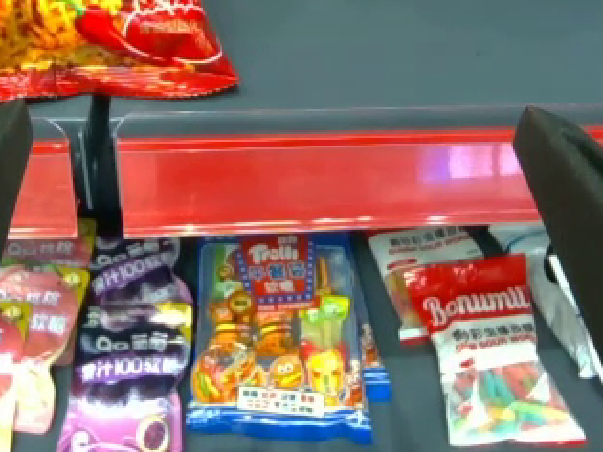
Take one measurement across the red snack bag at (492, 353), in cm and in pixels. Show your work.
True size ≈ 14.2 cm
Opposite edges: (466, 262), (517, 441)
Apparent size = √((517 − 466)² + (441 − 262)²) = 186 px
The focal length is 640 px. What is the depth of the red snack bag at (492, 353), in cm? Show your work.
Depth = focal length × true size / apparent size = 640 × 14.2 / 186 = 48.9 cm
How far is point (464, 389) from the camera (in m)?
0.49
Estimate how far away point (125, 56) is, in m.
0.22
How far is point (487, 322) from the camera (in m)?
0.52
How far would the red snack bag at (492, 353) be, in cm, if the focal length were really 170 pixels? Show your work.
Depth = focal length × true size / apparent size = 170 × 14.2 / 186 = 13.0 cm
